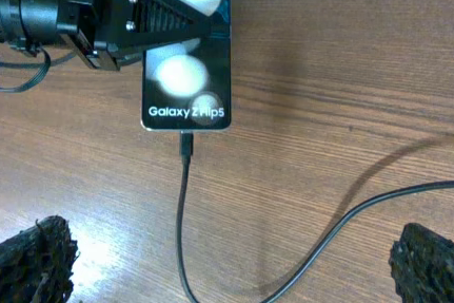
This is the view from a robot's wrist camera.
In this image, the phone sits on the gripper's left.
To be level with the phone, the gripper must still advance 19.2cm.
